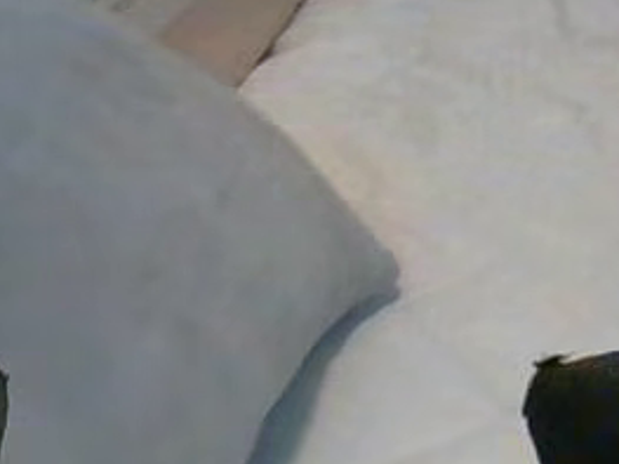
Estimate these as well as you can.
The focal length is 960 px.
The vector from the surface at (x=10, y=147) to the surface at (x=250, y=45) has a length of 22.2 inches.
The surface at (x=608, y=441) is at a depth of 3.5 inches.
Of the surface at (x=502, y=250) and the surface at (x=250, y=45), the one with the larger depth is the surface at (x=250, y=45).
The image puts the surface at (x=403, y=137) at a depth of 27.4 inches.
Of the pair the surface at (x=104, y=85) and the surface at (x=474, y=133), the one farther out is the surface at (x=474, y=133).
